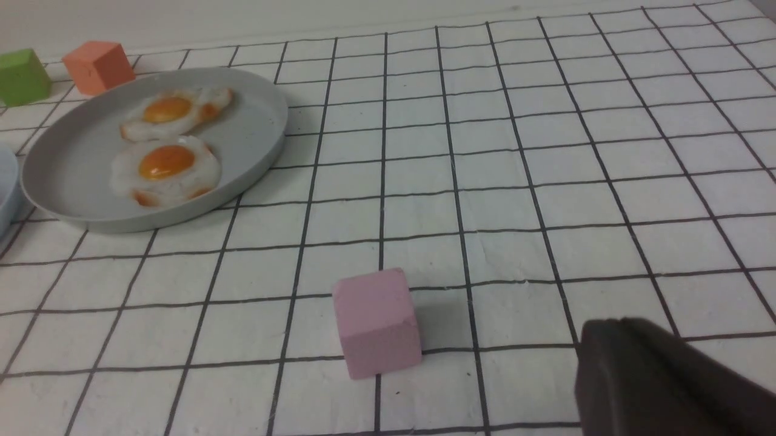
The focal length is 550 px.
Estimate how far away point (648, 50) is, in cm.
46.7
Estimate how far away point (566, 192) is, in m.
0.346
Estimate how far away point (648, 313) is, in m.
0.276
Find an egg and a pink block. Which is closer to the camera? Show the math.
Egg: at (165, 170), depth ≈ 38.4 cm
Pink block: at (373, 301), depth ≈ 24.7 cm
Depths: 24.7 < 38.4
Closer to the camera: pink block
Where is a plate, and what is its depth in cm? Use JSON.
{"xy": [65, 168], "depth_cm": 40.5}
